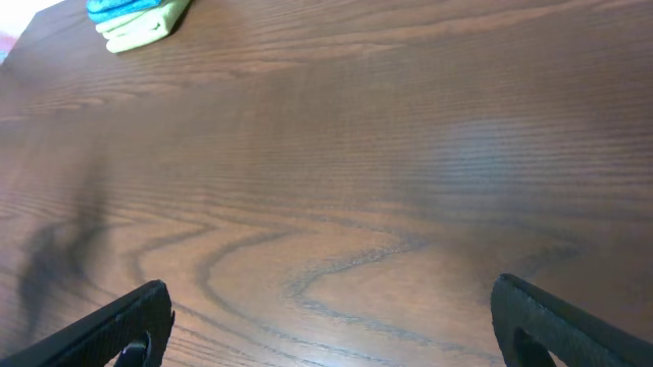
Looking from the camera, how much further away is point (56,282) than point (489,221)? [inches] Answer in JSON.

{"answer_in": 6.1}

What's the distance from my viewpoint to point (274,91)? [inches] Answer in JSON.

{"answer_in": 13.6}

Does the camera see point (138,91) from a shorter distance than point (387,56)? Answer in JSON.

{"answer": false}

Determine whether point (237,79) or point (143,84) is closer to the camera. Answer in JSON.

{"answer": "point (237,79)"}

